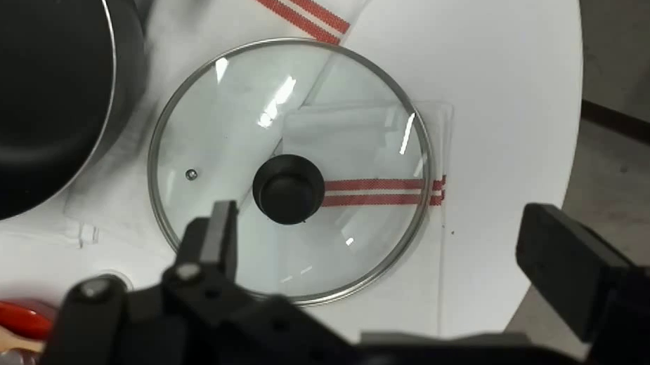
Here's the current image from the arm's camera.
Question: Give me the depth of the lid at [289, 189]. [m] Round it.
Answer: 0.41

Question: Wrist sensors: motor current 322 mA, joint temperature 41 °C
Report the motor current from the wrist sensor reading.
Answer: The motor current is 322 mA.

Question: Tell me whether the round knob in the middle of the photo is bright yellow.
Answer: No, it's black.

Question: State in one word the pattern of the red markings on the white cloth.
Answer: Stripes

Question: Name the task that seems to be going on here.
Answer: Handling a pot lid

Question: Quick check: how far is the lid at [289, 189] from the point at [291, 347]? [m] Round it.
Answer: 0.32

